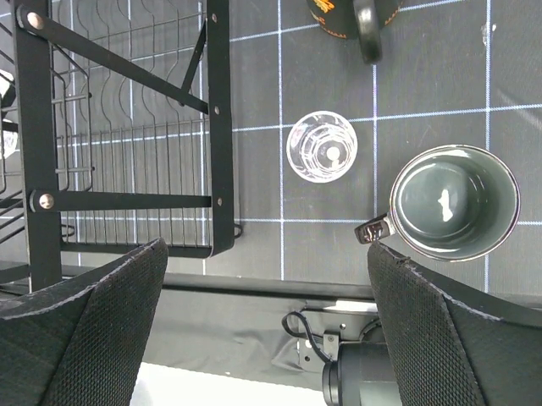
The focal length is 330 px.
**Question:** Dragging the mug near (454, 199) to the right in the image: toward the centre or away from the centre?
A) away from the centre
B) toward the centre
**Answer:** A

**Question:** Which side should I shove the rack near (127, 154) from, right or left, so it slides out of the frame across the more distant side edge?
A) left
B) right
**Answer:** A

